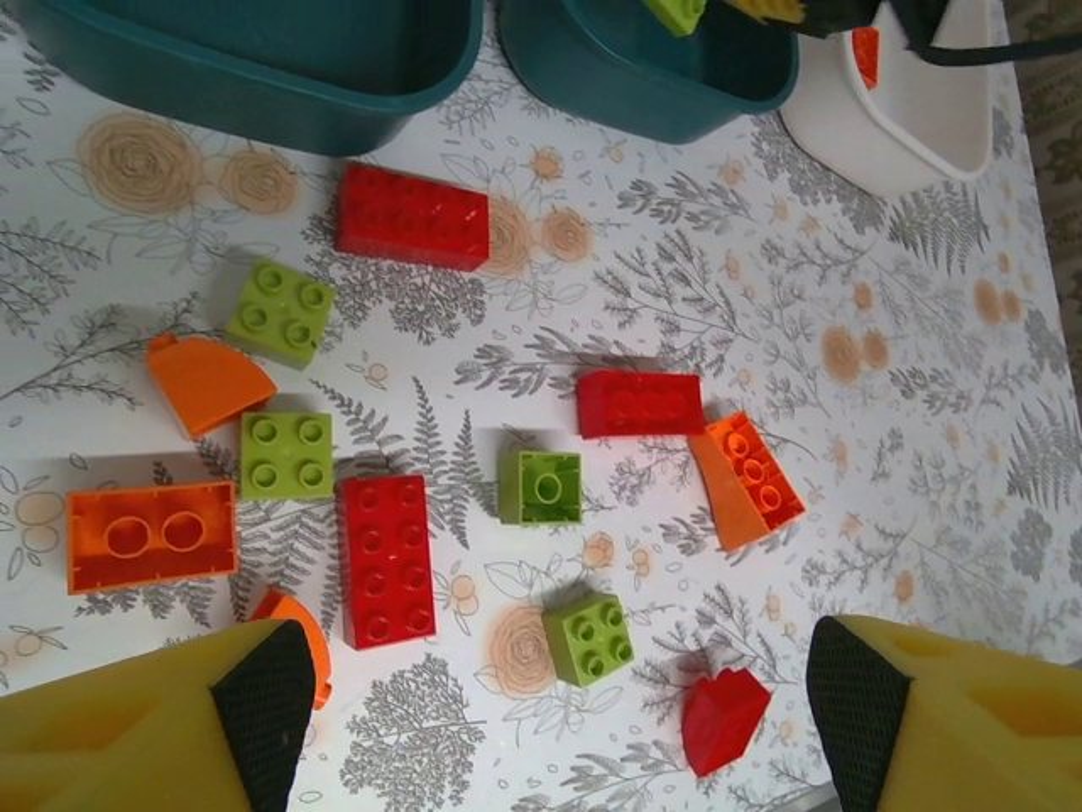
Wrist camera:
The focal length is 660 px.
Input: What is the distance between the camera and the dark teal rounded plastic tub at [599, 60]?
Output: 29.4 cm
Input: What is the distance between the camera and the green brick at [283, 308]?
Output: 24.6 cm
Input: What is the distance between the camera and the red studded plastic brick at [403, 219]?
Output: 27.6 cm
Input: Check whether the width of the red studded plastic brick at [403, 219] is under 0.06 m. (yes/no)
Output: Yes
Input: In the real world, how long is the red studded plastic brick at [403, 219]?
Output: 6.5 cm
